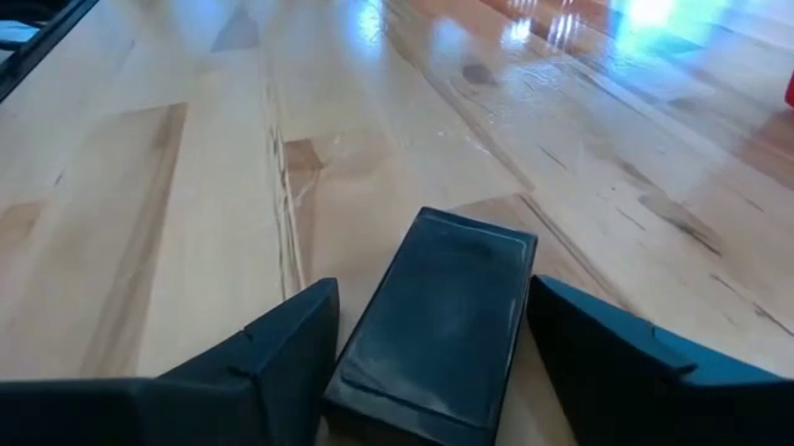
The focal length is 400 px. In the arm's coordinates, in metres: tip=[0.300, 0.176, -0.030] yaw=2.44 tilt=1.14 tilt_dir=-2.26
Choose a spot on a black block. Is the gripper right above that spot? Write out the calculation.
Black block: pixel (414, 394)
Spot straight below the gripper: (445, 291)
Offset right in the image: about -0.008 m
Offset up in the image: about -0.036 m
Image right, in the arm's axes = (cos(yaw), sin(yaw)) = (cos(2.44), sin(2.44)) = (-0.764, 0.645)
Image up, in the arm's axes = (-sin(yaw), cos(yaw)) = (-0.645, -0.764)
Move = offset right * image right + offset up * image up = -0.008 * (-0.764, 0.645) + (-0.036) * (-0.645, -0.764) = (0.029, 0.022) m
Target = tip + move = (0.300, 0.176) + (0.029, 0.022) = (0.329, 0.198) m
Length of the move = sqrt(0.029^2 + 0.022^2) = 0.036 m
Lined up (within 0.02 m)? 0.036 >= 0.02, so no
